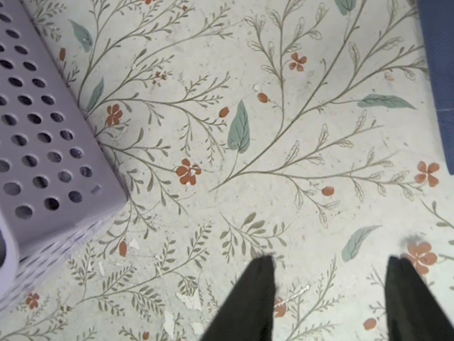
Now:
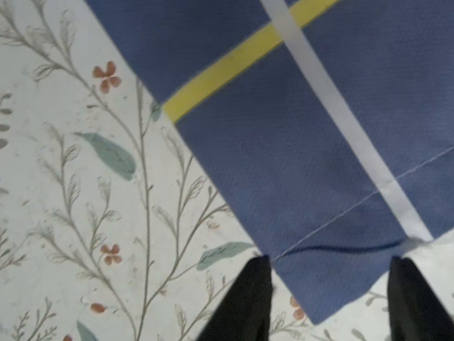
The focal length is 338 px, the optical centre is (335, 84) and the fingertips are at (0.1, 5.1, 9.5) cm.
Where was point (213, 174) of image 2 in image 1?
[429, 29]
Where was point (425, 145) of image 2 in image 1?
out of view
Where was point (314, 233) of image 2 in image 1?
out of view
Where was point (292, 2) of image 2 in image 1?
out of view
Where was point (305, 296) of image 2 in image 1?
out of view
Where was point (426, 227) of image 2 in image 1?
out of view
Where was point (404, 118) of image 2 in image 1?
out of view
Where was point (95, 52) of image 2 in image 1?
out of view
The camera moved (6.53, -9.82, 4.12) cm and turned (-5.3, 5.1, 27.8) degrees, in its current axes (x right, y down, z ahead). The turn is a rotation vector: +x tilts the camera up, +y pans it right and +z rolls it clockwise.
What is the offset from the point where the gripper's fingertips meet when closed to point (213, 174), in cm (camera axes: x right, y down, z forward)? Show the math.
Match in image 1: (429, 29)
Lens distortion: small
Corrected for the turn = (429, 29) rotated by (5.3, -5.1, -27.8) degrees = (356, -32)
Disparity in y = -32 - 174 = -206 px
Pixels from centre = -32 - 84 = -116 px
Depth = (focal length * move down - pixels from centre * move ahead) / disparity = (338 * (-9.82) - (-116) * 4.12) / (-206) = (-3319.16 - (-477.92)) / (-206) = -2841.24 / (-206) = 13.8 cm
Right of the camera ~ -5.0 cm
Down from the camera ~ 3.4 cm
Offset = (right, down, depth) - fingertips = (-5.0, 3.4, 13.8) - (0.1, 5.1, 9.5) = (-5.1, -1.7, 4.3) cm
Would the fingertips close on that exact spot? no
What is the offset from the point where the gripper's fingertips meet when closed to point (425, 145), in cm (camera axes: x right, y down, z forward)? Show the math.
Match in image 1: out of view, so can't triangulate
Estimated depth ~ 13.6 cm
Right of the camera ~ 3.7 cm
Down from the camera ~ 2.3 cm
Offset = (right, down, depth) - fingertips = (3.7, 2.3, 13.6) - (0.1, 5.1, 9.5) = (3.6, -2.8, 4.1) cm
Would the fingertips close on that exact spot? no
